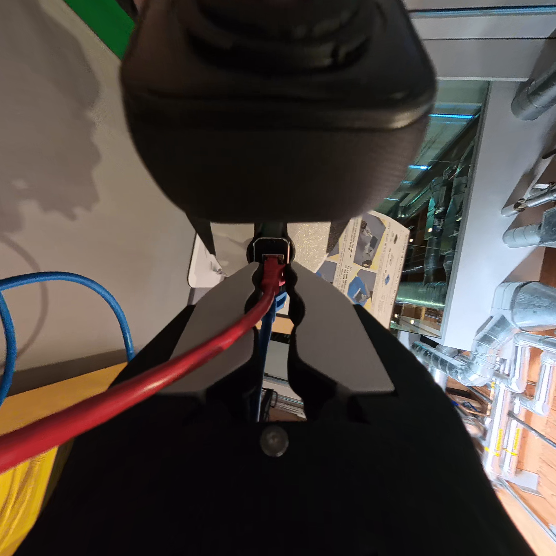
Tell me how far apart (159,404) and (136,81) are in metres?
0.069

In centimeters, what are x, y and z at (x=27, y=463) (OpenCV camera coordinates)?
(-28.9, 21.4, 26.9)

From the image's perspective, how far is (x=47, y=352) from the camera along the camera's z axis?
275 mm

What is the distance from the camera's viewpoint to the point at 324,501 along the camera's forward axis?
0.042 metres

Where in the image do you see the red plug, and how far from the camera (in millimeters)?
(271, 272), 128 millimeters

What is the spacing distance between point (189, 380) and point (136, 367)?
0.70 inches

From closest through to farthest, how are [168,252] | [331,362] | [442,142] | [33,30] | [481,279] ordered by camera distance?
[331,362], [33,30], [168,252], [481,279], [442,142]

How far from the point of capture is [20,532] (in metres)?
0.279

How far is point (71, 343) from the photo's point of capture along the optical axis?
300 mm

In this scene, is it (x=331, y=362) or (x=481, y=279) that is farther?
(x=481, y=279)

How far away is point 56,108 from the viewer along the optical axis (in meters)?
0.240

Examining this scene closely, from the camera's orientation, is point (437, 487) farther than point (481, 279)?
No

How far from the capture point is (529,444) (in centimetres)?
238.6

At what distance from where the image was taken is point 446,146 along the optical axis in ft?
13.925

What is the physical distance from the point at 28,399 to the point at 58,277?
138 millimetres

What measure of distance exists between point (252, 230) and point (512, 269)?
11.099 ft

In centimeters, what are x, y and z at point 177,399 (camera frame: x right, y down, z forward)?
(-2.7, 3.3, 6.2)

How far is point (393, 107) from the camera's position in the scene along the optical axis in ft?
0.121
